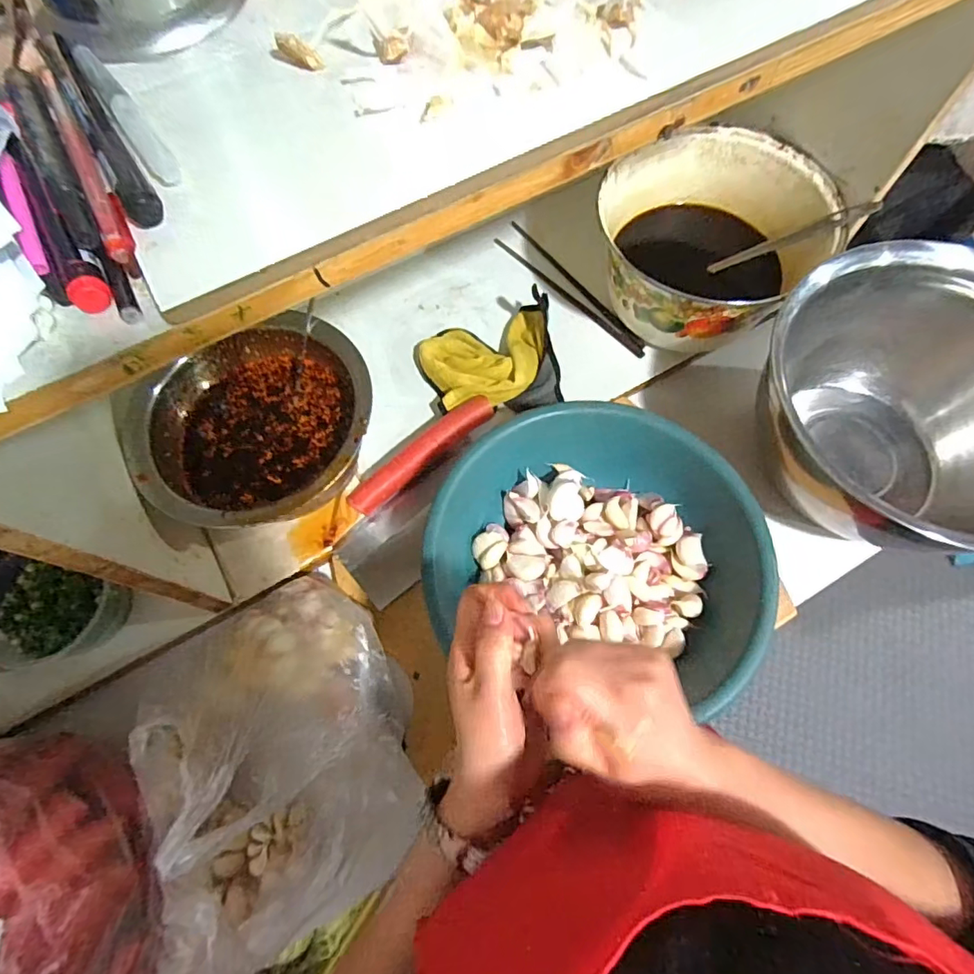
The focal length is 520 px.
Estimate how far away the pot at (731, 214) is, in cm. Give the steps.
Edges: (601, 230), (849, 230)
Real span ≈ 27.1 cm
Apparent span = 849 − 601 = 248 px
Depth = focal length × real span ÷ apparent span = 520 × 27.1 ÷ 248 = 56.8 cm
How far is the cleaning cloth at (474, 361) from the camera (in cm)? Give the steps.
Edges: (413, 357), (556, 358)
Real span ≈ 15.9 cm
Apparent span = √((556 − 413)² + (358 − 357)²) = 143 px
Depth = focal length × real span ÷ apparent span = 520 × 15.9 ÷ 143 = 57.8 cm
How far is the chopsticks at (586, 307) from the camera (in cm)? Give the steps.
Edges: (513, 229), (645, 353)
Real span ≈ 22.2 cm
Apparent span = √((645 − 513)² + (353 − 229)²) = 181 px
Depth = focal length × real span ÷ apparent span = 520 × 22.2 ÷ 181 = 63.8 cm
